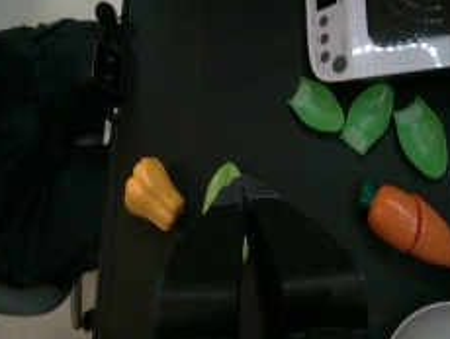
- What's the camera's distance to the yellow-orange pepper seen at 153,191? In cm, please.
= 32.1
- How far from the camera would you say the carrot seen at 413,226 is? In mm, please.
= 238
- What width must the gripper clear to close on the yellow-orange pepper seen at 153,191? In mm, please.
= 60
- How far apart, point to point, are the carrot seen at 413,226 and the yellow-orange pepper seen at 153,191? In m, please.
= 0.238
